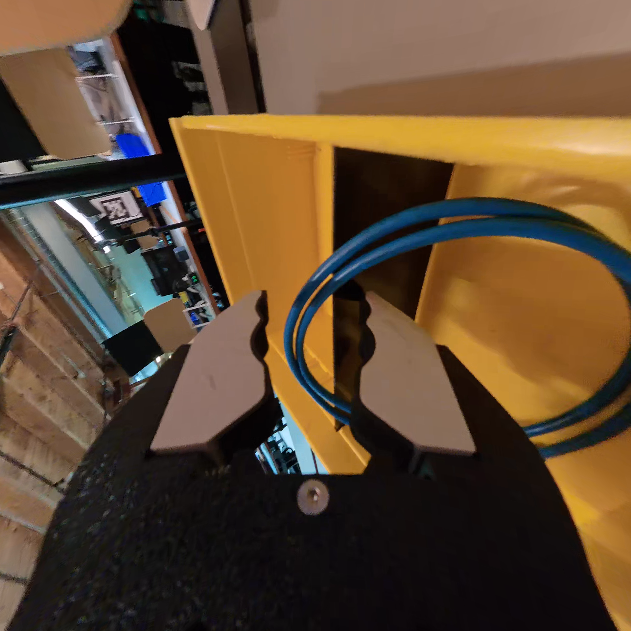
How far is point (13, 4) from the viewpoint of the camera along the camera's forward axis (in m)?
0.156

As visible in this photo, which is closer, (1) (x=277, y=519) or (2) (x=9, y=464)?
(1) (x=277, y=519)

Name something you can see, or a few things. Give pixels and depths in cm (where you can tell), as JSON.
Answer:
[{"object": "coiled blue cord", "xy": [392, 232]}, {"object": "yellow bin", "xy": [512, 324], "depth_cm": 14.0}]

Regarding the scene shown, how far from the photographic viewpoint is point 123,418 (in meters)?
0.067

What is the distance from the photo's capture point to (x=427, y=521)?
4.6 centimetres

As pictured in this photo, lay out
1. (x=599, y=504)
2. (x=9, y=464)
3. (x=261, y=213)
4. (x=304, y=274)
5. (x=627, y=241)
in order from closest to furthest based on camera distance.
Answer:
(x=627, y=241) < (x=599, y=504) < (x=261, y=213) < (x=304, y=274) < (x=9, y=464)

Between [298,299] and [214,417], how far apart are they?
0.064 m

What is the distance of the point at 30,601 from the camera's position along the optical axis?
0.041 meters

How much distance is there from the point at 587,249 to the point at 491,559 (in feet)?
0.264

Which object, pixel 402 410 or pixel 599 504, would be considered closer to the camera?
pixel 402 410

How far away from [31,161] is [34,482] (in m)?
4.377

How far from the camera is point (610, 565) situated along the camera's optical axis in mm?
124

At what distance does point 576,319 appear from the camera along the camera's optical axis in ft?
0.380

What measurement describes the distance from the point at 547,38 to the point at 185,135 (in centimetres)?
19.0

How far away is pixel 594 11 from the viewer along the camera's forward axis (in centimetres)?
8.2

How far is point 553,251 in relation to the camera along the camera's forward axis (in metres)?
0.113

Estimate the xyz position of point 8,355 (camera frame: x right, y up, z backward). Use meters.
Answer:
(-4.771, -0.625, -4.108)

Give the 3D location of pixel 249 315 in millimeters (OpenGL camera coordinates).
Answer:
(-26, 0, -105)
